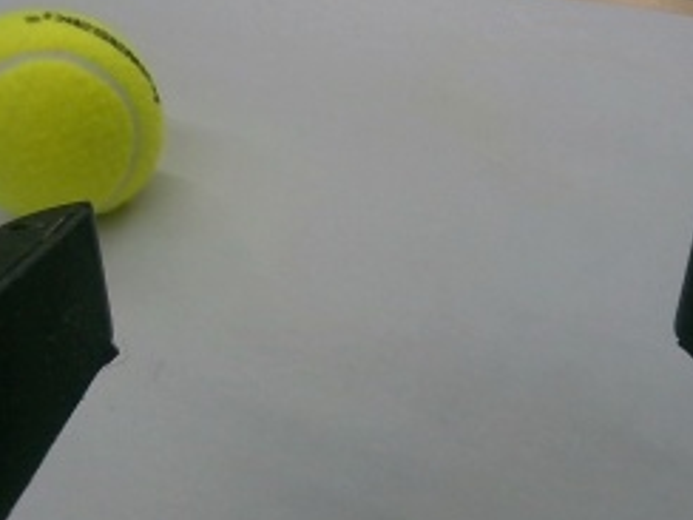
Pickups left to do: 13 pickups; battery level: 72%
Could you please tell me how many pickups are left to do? There are 13 pickups left to do.
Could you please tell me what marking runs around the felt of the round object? A pale curved seam line
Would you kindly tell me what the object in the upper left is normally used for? It is normally used for playing tennis.
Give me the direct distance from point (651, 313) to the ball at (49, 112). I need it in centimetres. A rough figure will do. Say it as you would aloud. Eighteen centimetres.
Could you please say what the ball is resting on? A plain, light grey surface
